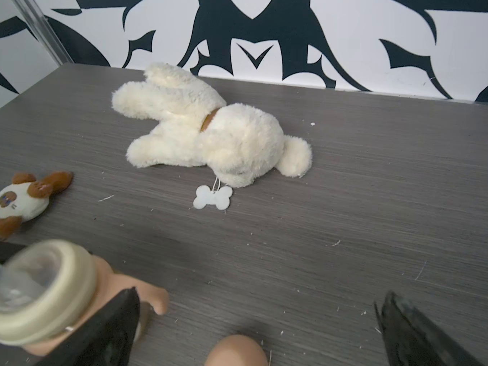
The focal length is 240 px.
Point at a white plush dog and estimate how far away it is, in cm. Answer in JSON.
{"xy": [232, 138], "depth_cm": 28.5}
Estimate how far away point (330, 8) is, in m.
0.443
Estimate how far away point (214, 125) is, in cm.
30.9
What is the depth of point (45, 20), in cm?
65.5
